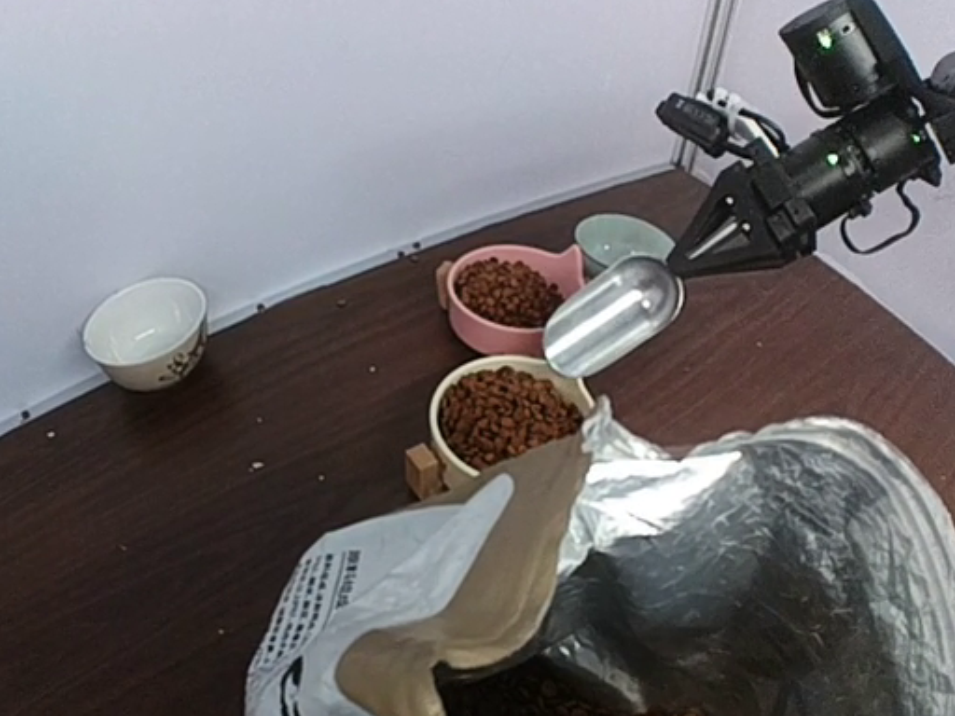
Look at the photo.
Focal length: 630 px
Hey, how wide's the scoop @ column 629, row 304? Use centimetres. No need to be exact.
~6 centimetres
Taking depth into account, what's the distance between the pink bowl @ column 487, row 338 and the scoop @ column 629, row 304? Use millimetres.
~143 millimetres
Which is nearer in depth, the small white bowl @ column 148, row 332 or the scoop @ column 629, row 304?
the scoop
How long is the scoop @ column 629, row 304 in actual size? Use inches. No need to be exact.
~4 inches
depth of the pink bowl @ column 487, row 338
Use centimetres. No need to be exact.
~53 centimetres
